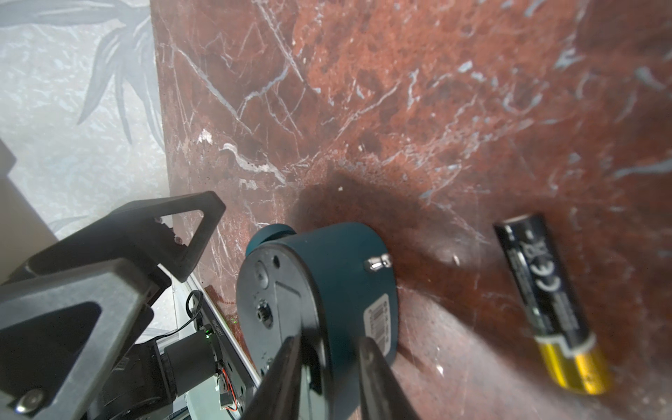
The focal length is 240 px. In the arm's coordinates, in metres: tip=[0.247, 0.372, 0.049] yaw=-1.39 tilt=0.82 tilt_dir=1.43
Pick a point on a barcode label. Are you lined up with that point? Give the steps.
Barcode label: at (378, 319)
Going straight down, the gripper lands at: (329, 346)
Gap right in the picture ≈ 0.007 m
Gap up in the picture ≈ 0.003 m
Picture right, in the arm's axes = (cos(yaw), sin(yaw)) = (cos(-1.39), sin(-1.39)) = (0.180, -0.984)
Picture up, in the arm's axes = (-sin(yaw), cos(yaw)) = (0.984, 0.180)
Move = gap right × picture right + gap up × picture up = 0.007 × (0.180, -0.984) + 0.003 × (0.984, 0.180) = (0.004, -0.006) m
Goal = tip + move = (0.247, 0.372) + (0.004, -0.006) = (0.251, 0.366) m
Distance to move = √(0.004² + (-0.006)²) = 0.007 m
Lined up (within 0.02 m)? 0.007 < 0.02, so yes
